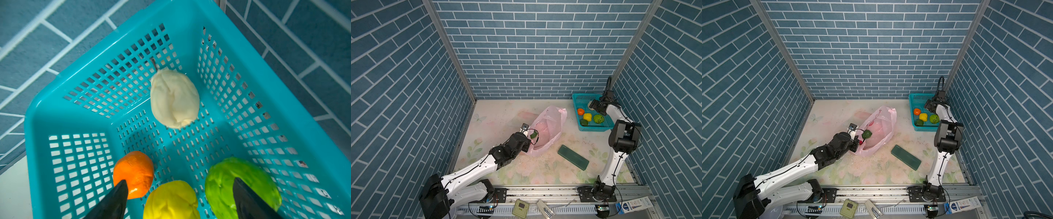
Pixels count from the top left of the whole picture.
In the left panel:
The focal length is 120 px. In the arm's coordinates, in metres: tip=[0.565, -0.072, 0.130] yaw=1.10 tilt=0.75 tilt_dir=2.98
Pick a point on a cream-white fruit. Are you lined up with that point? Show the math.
Cream-white fruit: pixel (173, 98)
Spot straight below the gripper: (195, 164)
Error right in the image ≈ -0.018 m
Error up in the image ≈ 0.084 m
Image right, in the arm's axes = (cos(yaw), sin(yaw)) = (cos(1.10), sin(1.10)) = (0.454, 0.891)
Image up, in the arm's axes = (-sin(yaw), cos(yaw)) = (-0.891, 0.454)
Move = error right * image right + error up * image up = -0.018 * (0.454, 0.891) + 0.084 * (-0.891, 0.454) = (-0.083, 0.022) m
Target = tip + move = (0.565, -0.072) + (-0.083, 0.022) = (0.482, -0.050) m
Length of the move = sqrt((-0.083)^2 + 0.022^2) = 0.086 m
Lined up (within 0.02 m)? 0.086 >= 0.02, so no
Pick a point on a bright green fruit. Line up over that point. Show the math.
Bright green fruit: pixel (220, 182)
Spot straight below the gripper: (195, 164)
Error right in the image ≈ 0.034 m
Error up in the image ≈ -0.009 m
Image right, in the arm's axes = (cos(yaw), sin(yaw)) = (cos(1.10), sin(1.10)) = (0.454, 0.891)
Image up, in the arm's axes = (-sin(yaw), cos(yaw)) = (-0.891, 0.454)
Move = error right * image right + error up * image up = 0.034 * (0.454, 0.891) + (-0.009) * (-0.891, 0.454) = (0.023, 0.026) m
Target = tip + move = (0.565, -0.072) + (0.023, 0.026) = (0.588, -0.046) m
Length of the move = sqrt(0.023^2 + 0.026^2) = 0.035 m
Lined up before the move (within 0.02 m)? 0.035 >= 0.02, so no
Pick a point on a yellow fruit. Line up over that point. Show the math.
Yellow fruit: pixel (171, 199)
Spot straight below the gripper: (195, 164)
Error right in the image ≈ -0.020 m
Error up in the image ≈ -0.027 m
Image right, in the arm's axes = (cos(yaw), sin(yaw)) = (cos(1.10), sin(1.10)) = (0.454, 0.891)
Image up, in the arm's axes = (-sin(yaw), cos(yaw)) = (-0.891, 0.454)
Move = error right * image right + error up * image up = -0.020 * (0.454, 0.891) + (-0.027) * (-0.891, 0.454) = (0.015, -0.030) m
Target = tip + move = (0.565, -0.072) + (0.015, -0.030) = (0.580, -0.102) m
Length of the move = sqrt(0.015^2 + (-0.030)^2) = 0.034 m
Lined up before the move (within 0.02 m)? 0.034 >= 0.02, so no
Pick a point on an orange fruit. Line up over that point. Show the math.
Orange fruit: pixel (134, 172)
Spot straight below the gripper: (195, 164)
Error right in the image ≈ -0.078 m
Error up in the image ≈ -0.007 m
Image right, in the arm's axes = (cos(yaw), sin(yaw)) = (cos(1.10), sin(1.10)) = (0.454, 0.891)
Image up, in the arm's axes = (-sin(yaw), cos(yaw)) = (-0.891, 0.454)
Move = error right * image right + error up * image up = -0.078 * (0.454, 0.891) + (-0.007) * (-0.891, 0.454) = (-0.029, -0.073) m
Target = tip + move = (0.565, -0.072) + (-0.029, -0.073) = (0.536, -0.145) m
Length of the move = sqrt((-0.029)^2 + (-0.073)^2) = 0.079 m
Lined up before the move (within 0.02 m)? 0.079 >= 0.02, so no
